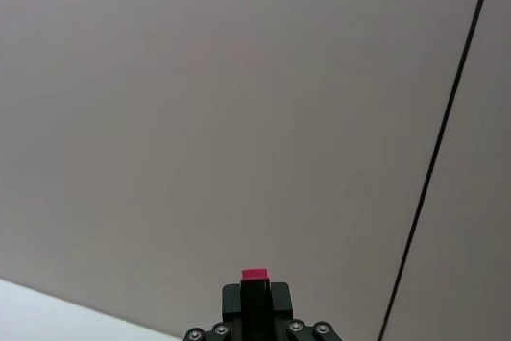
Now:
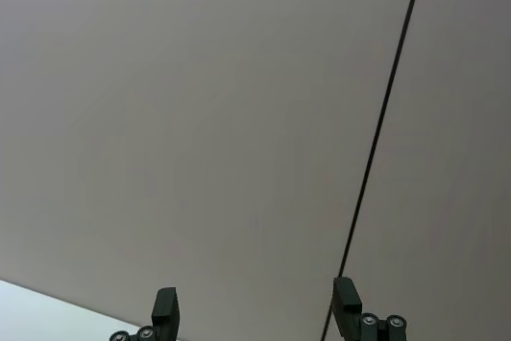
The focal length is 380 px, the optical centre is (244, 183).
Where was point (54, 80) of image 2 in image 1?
[44, 27]
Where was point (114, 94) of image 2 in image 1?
[113, 42]
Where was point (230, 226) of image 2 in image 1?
[247, 181]
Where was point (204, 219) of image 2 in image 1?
[220, 175]
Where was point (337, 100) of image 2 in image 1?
[367, 41]
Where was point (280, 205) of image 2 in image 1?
[302, 159]
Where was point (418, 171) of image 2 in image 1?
[456, 120]
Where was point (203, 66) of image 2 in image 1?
[211, 6]
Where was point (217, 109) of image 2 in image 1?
[229, 56]
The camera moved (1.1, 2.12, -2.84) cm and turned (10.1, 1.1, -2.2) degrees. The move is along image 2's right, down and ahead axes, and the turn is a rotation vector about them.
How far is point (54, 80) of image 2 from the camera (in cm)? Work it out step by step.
Match in image 1: (44, 27)
Lens distortion: small
With the camera's turn undone = (44, 27) rotated by (-10.1, -1.1, 2.2) degrees = (51, 92)
Disparity in y = 92 - 80 = 12 px
Pixels from centre = 92 - 183 = -91 px
Depth = (focal length · move down - pixels from centre · move ahead) / disparity = (380 · 2.12 - (-91) · (-2.84)) / 12 = (805.6 - 258.44) / 12 = 547.16 / 12 = 45.6 cm
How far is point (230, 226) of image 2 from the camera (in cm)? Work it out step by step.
Match in image 1: (247, 181)
Lens distortion: small
With the camera's turn undone = (247, 181) rotated by (-10.1, -1.1, 2.2) degrees = (238, 249)
Disparity in y = 249 - 226 = 23 px
Pixels from centre = 249 - 183 = 66 px
Depth = (focal length · move down - pixels from centre · move ahead) / disparity = (380 · 2.12 - 66 · (-2.84)) / 23 = (805.6 - (-187.44)) / 23 = 993.04 / 23 = 43.2 cm
